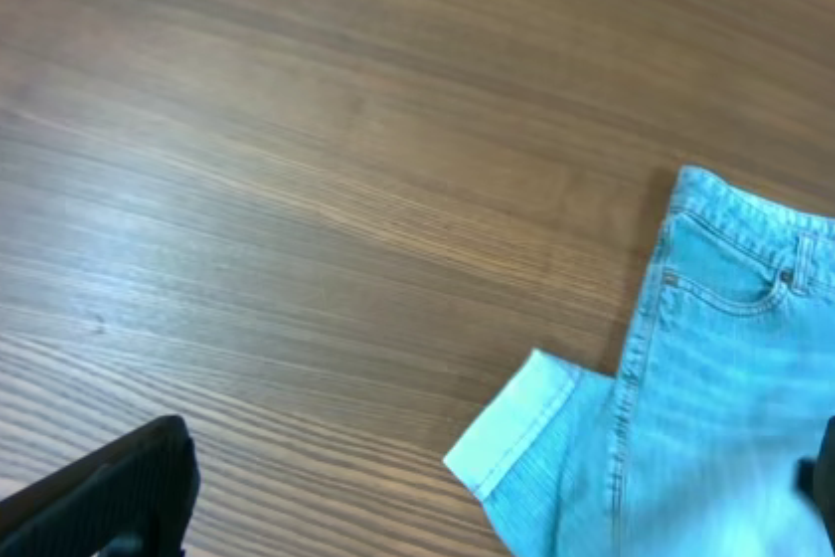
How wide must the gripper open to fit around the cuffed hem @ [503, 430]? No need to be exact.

3 centimetres

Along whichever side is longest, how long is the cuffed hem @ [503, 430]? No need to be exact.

10 centimetres

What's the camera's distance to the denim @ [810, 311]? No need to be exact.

49 centimetres

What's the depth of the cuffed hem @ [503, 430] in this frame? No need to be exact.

40 centimetres

